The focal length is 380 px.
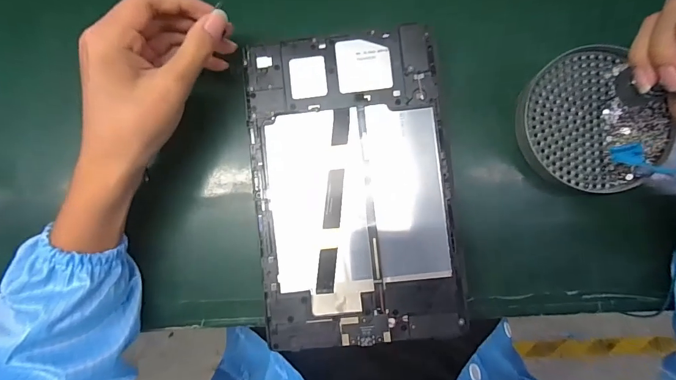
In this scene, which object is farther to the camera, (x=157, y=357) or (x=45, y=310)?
(x=157, y=357)

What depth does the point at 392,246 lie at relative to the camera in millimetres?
292

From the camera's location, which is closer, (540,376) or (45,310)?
(45,310)

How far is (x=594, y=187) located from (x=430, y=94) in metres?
0.15

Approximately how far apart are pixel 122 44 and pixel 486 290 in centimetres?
32.0

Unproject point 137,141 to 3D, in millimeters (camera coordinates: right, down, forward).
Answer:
(-132, -32, 250)

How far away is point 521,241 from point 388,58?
186mm

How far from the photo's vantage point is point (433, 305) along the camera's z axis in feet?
0.93

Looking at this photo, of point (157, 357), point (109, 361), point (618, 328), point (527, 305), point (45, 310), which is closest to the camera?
point (45, 310)

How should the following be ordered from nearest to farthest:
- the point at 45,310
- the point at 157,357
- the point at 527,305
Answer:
the point at 45,310 → the point at 527,305 → the point at 157,357

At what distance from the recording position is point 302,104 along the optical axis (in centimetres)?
29.9

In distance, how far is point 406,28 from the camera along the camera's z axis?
29.5cm

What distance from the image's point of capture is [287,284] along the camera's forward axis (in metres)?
0.29

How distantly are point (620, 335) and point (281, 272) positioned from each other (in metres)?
1.10

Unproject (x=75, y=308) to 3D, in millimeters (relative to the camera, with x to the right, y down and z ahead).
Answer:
(-179, 81, 259)

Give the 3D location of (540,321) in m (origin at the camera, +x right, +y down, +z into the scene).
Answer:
(0.584, 0.381, 1.096)

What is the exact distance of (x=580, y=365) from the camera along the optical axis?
1.03 m

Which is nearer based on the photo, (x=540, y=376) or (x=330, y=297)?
(x=330, y=297)

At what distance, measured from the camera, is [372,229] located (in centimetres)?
28.9

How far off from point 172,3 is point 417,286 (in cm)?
26.1

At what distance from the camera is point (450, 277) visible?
285mm

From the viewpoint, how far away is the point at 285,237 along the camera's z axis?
0.972 feet

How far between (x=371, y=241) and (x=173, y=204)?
19.3cm
